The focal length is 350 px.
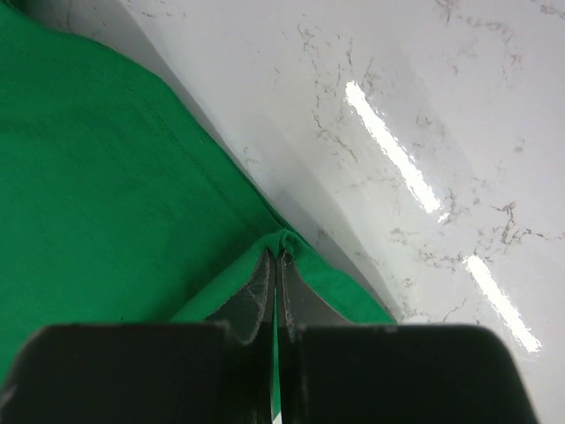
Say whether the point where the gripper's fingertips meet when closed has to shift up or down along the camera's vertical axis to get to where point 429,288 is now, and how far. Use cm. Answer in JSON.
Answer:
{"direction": "down", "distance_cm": 2.3}

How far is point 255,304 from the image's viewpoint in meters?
0.09

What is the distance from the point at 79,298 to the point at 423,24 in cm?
23.4

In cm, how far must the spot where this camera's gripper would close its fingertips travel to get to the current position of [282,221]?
3.6

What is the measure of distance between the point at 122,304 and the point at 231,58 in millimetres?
157

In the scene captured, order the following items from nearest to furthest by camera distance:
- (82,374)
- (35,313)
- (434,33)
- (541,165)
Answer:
1. (82,374)
2. (434,33)
3. (541,165)
4. (35,313)

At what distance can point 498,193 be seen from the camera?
16.9 centimetres

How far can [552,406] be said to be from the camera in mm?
235

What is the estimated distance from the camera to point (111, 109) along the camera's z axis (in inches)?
6.17

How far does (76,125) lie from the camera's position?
16.2cm

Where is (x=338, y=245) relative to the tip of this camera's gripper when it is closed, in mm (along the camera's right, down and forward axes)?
(33, -3, 39)

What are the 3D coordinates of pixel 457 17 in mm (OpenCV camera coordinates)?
(71, -78, 136)

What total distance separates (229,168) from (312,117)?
4.6 centimetres

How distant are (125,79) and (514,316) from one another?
0.24 metres

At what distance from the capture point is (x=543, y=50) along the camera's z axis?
5.50 inches

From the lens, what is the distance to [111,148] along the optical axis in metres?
0.17

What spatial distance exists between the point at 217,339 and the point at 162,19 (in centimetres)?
15.0

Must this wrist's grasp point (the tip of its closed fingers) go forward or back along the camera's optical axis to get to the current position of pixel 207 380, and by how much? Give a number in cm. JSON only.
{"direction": "back", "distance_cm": 11.7}

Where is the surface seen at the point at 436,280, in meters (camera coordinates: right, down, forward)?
(0.088, 0.038, 0.194)

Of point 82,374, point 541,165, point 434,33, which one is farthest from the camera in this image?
point 541,165

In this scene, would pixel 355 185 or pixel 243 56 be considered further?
pixel 355 185

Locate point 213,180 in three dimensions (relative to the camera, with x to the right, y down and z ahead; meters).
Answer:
(-0.033, -0.016, 0.170)

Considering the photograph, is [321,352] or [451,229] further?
[451,229]

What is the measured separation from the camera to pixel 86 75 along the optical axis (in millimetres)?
149

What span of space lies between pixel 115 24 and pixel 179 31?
2.8 centimetres

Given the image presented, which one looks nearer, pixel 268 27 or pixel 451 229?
pixel 268 27

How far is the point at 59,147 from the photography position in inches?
6.62
